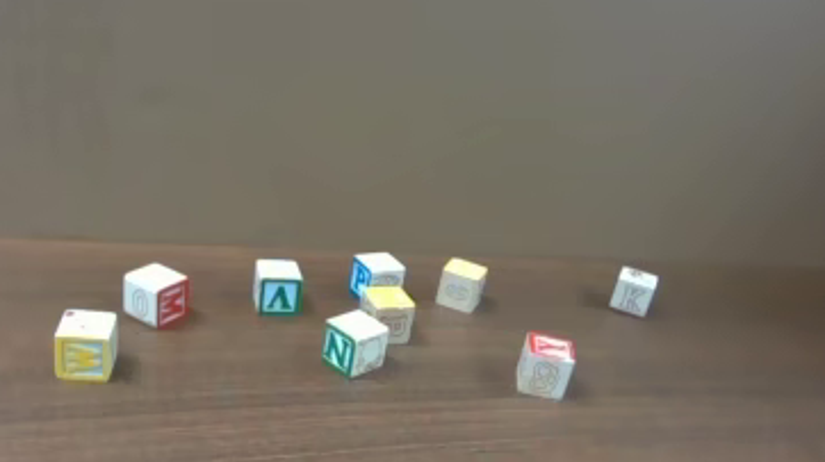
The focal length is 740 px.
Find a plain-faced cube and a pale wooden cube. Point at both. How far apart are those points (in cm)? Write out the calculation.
Plain-faced cube: pixel (548, 353), depth ≈ 47.5 cm
Pale wooden cube: pixel (390, 308), depth ≈ 50.1 cm
Gap across the image ≈ 10.4 cm
Depth gap = 50.1 - 47.5 = 2.6 cm
Distance = √(gap across the image² + depth gap²) = √(10.4² + 2.6²) = 10.7 cm
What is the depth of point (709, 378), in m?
0.54
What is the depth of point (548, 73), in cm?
62.0
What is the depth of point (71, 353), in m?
0.41
